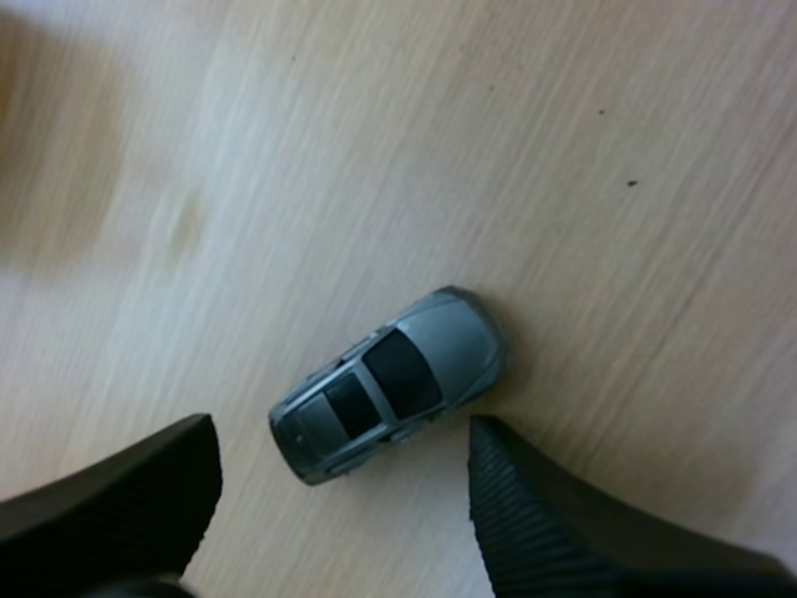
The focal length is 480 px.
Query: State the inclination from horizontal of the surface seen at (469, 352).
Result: 21°
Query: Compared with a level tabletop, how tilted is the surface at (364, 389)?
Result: 4°
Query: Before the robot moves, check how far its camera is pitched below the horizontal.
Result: 70°
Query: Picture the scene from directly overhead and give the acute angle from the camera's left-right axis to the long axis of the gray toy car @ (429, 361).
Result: 35°
